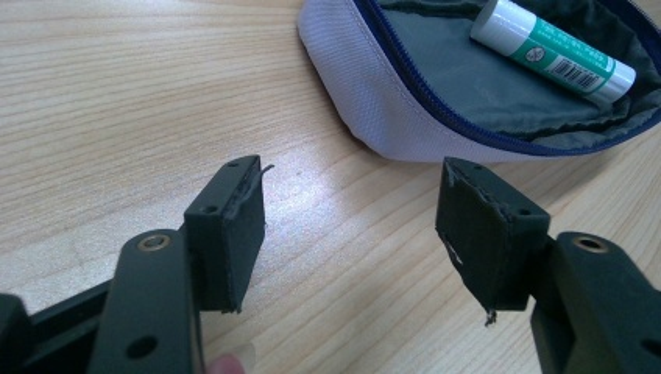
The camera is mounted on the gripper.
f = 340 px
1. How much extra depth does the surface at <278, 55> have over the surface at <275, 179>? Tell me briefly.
By about 29 millimetres.
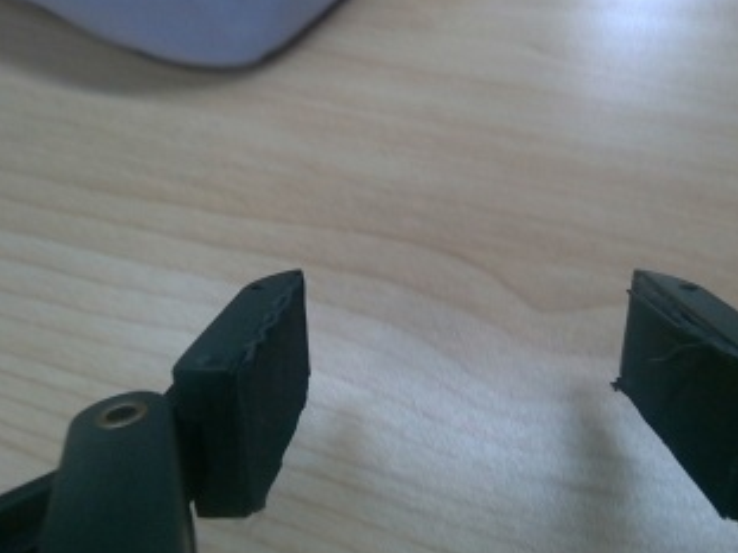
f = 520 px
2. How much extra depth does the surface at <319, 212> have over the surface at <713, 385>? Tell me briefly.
By about 90 millimetres.
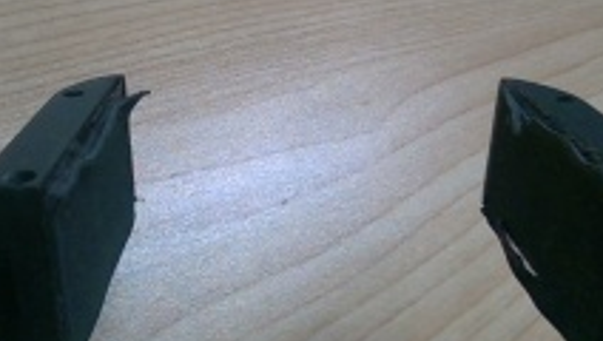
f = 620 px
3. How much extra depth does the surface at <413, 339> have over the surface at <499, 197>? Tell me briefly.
By about 33 millimetres.
